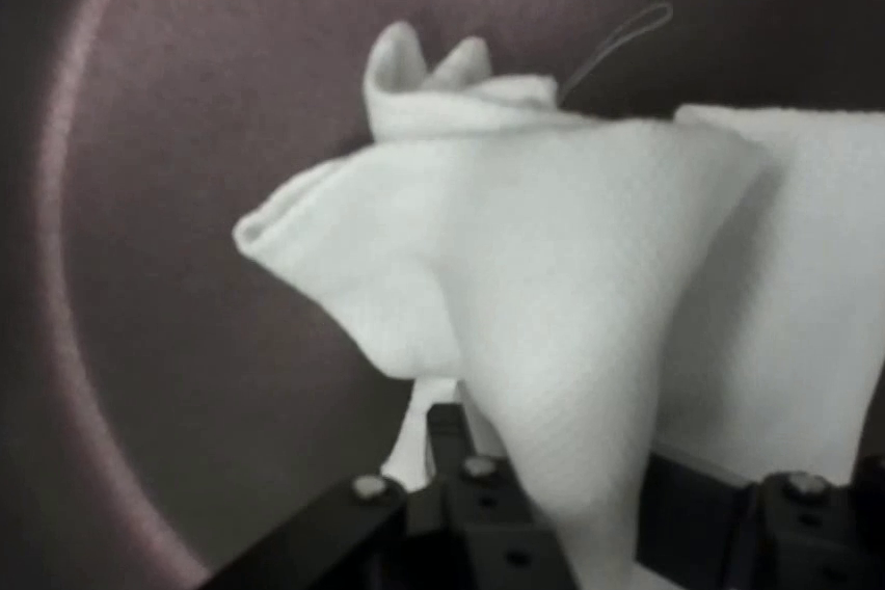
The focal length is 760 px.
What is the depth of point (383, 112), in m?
0.145
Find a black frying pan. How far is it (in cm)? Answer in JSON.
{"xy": [44, 398], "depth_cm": 18.6}
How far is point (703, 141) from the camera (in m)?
0.123
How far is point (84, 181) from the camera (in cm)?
17.8
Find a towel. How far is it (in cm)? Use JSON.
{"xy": [501, 242], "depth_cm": 13.1}
